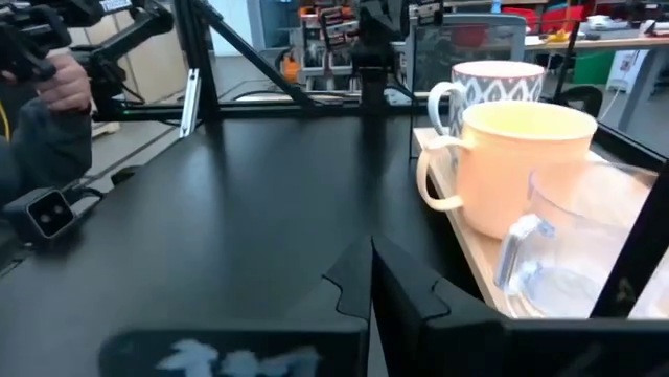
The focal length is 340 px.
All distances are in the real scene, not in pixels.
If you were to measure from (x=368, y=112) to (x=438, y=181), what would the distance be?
39.7 cm

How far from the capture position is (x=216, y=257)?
342 millimetres

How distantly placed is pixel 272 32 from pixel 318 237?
486.7cm

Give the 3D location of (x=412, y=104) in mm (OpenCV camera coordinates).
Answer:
(159, -178, 700)

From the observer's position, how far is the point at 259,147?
0.589 m

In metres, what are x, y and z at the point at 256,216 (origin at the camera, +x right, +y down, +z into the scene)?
(-0.093, 0.031, 0.403)

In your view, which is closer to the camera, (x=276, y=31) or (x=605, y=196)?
(x=605, y=196)

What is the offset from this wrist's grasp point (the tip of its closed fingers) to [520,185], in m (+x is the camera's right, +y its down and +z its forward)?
(0.112, -0.021, 0.115)

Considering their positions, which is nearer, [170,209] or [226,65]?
[170,209]

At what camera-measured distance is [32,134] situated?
0.483 metres

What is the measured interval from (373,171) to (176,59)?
142.40 inches

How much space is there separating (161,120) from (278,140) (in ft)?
1.123

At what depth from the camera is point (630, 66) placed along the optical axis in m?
3.265

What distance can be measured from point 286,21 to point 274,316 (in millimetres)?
4979

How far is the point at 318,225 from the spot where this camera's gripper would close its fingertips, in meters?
0.277

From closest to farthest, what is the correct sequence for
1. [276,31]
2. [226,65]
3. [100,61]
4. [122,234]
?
[122,234] → [100,61] → [226,65] → [276,31]

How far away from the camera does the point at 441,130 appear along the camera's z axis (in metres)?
0.343

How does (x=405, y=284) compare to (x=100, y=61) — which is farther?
(x=100, y=61)

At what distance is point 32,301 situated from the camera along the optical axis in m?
0.295

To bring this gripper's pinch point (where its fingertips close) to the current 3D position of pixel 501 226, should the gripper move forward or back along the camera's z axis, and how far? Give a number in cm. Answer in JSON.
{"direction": "forward", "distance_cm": 13.3}

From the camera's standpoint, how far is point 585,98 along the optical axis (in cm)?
65.0

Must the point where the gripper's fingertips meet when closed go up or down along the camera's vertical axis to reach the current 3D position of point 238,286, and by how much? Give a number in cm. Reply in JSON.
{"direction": "down", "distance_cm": 6.8}

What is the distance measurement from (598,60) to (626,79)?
330mm

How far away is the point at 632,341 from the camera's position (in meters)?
0.033

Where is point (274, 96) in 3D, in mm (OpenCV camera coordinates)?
(-145, -222, 807)

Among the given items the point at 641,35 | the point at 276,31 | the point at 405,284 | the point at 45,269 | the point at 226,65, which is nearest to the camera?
the point at 405,284

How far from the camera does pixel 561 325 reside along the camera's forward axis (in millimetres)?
33
